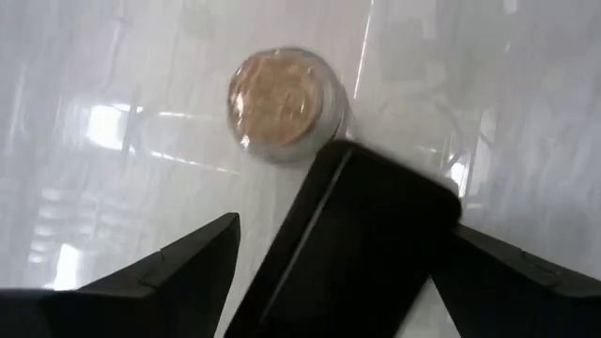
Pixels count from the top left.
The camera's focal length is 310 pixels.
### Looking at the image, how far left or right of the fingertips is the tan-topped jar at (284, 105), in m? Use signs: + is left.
0.016

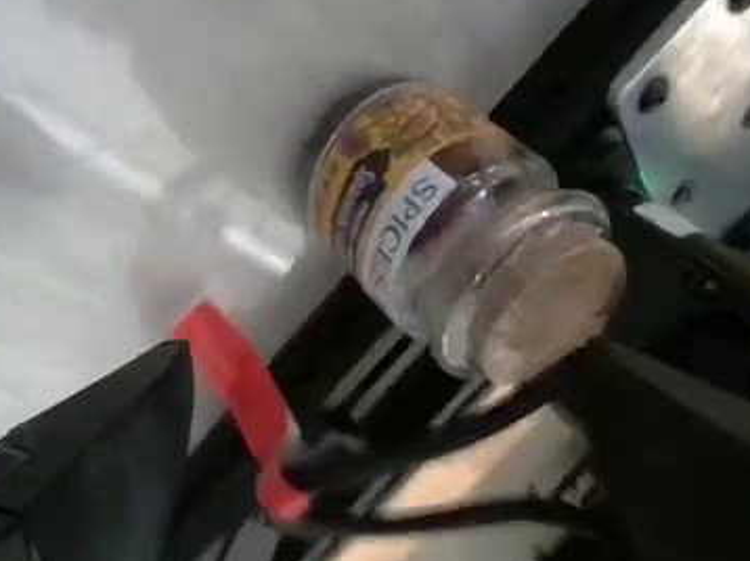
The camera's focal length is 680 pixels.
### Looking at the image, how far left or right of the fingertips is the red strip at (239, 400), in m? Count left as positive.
0.029

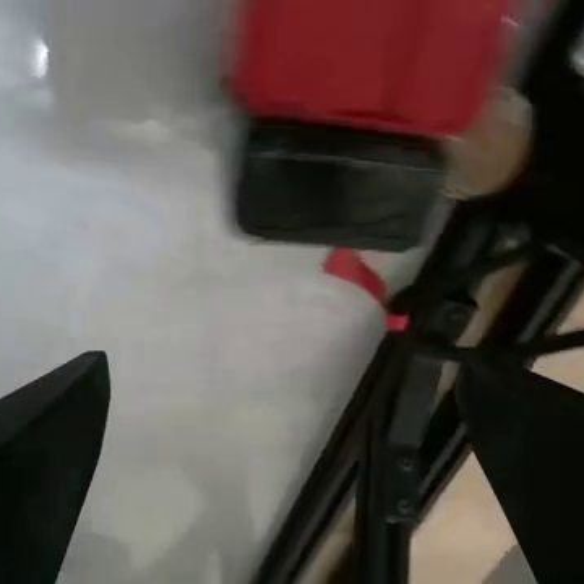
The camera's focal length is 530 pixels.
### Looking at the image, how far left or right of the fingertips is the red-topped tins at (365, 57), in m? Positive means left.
-0.018

